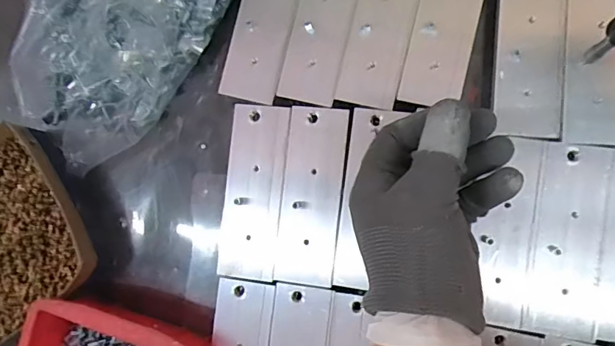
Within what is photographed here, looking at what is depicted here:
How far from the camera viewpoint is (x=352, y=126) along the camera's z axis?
1.114 ft

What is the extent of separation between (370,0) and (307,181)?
0.440 ft

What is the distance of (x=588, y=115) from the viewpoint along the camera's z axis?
0.318 metres

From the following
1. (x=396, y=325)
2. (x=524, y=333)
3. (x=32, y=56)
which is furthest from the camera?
(x=32, y=56)

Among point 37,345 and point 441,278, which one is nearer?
point 441,278

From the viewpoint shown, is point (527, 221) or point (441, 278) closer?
point (441, 278)

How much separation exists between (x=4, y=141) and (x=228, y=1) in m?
0.202

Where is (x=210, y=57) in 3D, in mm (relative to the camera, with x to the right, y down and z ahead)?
(-79, -95, 397)

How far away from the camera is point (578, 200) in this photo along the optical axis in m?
0.317

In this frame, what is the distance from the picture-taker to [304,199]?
13.37 inches

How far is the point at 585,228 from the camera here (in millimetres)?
315

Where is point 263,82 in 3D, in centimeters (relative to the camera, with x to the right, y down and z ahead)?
(-3.1, -6.5, 34.7)

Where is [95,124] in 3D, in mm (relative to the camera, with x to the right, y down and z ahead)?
(-171, -39, 390)

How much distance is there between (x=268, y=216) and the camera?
13.51 inches

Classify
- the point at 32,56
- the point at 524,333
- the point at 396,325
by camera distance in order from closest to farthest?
the point at 396,325
the point at 524,333
the point at 32,56

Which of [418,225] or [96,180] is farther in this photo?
[96,180]

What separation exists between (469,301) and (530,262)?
0.098 meters

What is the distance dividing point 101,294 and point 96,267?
2.9 centimetres

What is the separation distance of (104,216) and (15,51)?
139 millimetres

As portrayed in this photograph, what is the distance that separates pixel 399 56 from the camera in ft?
1.104

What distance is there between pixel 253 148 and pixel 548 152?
0.659 feet

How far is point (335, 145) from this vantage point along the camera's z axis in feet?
1.119

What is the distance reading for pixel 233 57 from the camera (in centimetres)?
35.0
